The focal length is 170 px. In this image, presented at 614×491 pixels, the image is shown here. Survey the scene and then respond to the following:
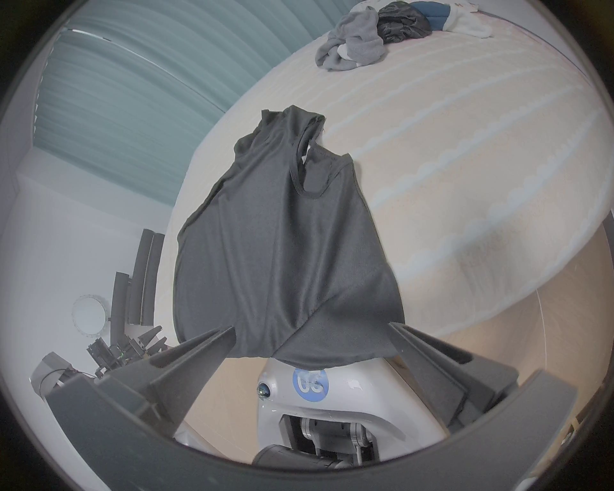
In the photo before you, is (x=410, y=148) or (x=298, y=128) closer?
(x=410, y=148)

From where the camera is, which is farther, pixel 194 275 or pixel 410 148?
pixel 194 275

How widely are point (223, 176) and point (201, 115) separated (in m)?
1.496

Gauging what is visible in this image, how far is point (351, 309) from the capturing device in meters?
0.143

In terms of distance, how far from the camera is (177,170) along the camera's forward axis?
1.606 meters

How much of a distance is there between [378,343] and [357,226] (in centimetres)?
11.3

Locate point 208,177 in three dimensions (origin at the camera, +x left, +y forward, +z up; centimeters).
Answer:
(36.6, 54.0, 25.7)

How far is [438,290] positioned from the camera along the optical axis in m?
0.113

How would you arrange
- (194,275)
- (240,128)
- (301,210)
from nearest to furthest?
(301,210) < (194,275) < (240,128)

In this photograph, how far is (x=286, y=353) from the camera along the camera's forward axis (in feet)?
0.558

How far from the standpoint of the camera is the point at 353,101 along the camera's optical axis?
0.228 meters

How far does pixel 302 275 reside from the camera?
0.605 feet

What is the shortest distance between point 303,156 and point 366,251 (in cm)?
18.4

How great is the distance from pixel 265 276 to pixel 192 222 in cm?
41.9

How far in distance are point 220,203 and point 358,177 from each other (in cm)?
33.2

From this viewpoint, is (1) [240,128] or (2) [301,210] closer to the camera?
(2) [301,210]

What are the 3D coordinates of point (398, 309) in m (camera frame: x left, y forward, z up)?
(-0.079, 0.125, -0.055)

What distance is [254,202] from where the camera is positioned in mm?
286

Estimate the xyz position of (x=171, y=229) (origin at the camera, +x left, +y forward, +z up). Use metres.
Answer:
(0.714, 0.724, 0.084)

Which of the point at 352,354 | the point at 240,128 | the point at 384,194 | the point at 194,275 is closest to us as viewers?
the point at 352,354

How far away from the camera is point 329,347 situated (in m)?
0.151

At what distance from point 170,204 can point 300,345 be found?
2.885 metres

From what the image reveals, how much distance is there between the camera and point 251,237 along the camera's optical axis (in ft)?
0.864
